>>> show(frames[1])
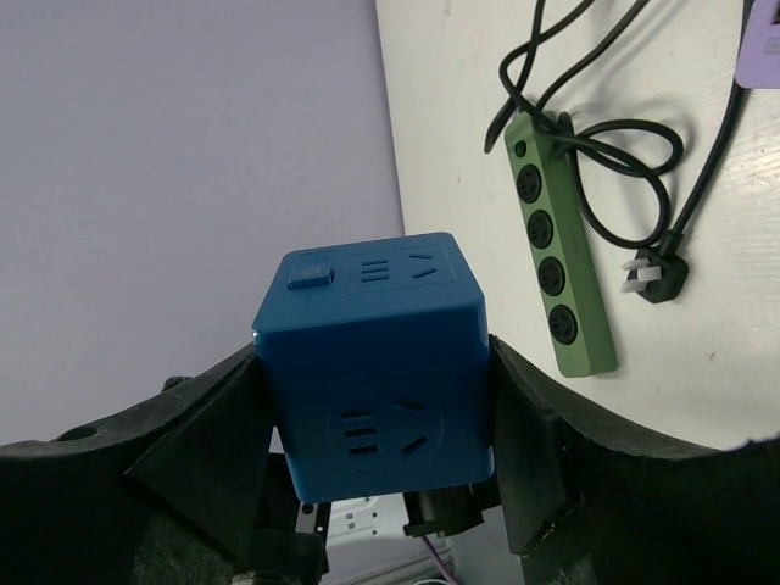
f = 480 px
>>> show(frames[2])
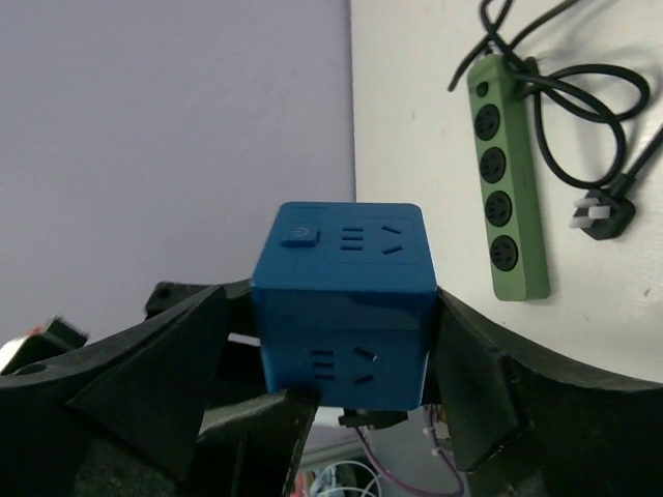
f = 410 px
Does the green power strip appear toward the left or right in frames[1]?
right
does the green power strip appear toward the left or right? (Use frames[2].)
right
